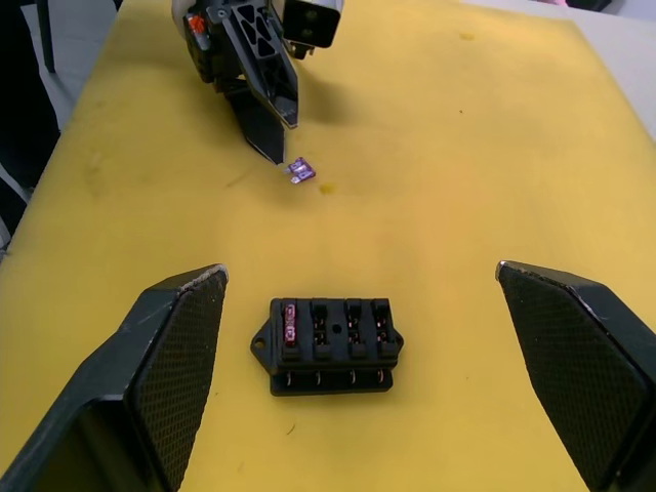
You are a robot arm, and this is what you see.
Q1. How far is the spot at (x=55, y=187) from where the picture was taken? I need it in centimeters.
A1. 25 centimeters.

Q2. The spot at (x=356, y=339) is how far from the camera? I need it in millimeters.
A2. The depth is 208 millimeters.

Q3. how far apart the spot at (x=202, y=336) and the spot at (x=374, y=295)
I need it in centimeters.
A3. About 17 centimeters, straight-line.

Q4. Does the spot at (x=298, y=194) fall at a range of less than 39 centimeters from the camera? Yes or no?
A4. yes

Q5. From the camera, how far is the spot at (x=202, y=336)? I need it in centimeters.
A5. The spot at (x=202, y=336) sits about 8 centimeters away.

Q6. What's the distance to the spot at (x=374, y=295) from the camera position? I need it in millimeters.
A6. I'd estimate 250 millimeters.

